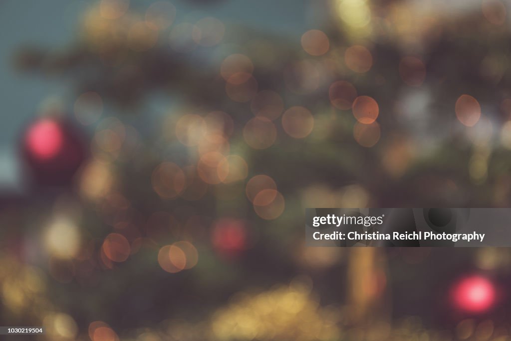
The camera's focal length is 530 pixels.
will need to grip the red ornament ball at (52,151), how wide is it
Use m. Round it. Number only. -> 0.07
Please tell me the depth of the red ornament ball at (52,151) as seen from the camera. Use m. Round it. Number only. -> 0.51
